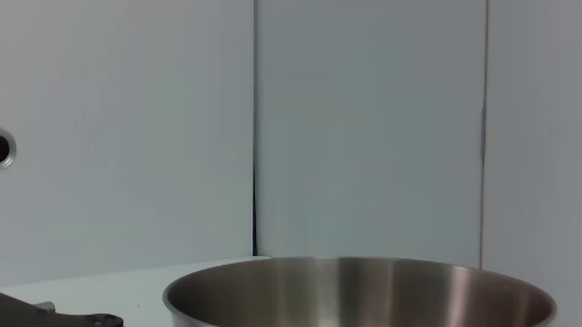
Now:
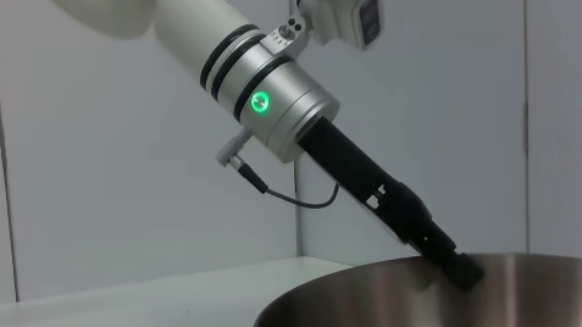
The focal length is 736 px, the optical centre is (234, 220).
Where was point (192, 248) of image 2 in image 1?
[146, 243]
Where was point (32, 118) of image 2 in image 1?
out of view
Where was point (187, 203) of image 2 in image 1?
[143, 197]
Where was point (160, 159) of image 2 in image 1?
[117, 151]
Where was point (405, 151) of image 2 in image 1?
[364, 153]
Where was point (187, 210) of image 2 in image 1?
[142, 204]
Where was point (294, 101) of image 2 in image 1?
moved
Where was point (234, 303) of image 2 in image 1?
hidden
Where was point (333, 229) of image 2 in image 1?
[290, 230]
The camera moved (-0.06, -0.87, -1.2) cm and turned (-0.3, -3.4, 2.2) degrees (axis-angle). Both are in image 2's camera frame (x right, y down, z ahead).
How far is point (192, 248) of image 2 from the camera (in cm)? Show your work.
Match in image 1: (146, 243)
Lens distortion: small
With the camera's turn undone = (146, 243) rotated by (0.3, 3.4, -2.2) degrees = (191, 242)
Shift in y = 242 - 248 = -6 px, too small to triangulate
Estimated depth ≈ 102.8 cm
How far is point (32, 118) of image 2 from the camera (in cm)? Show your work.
Match in image 1: out of view, so can't triangulate
Estimated depth ≈ 89.6 cm
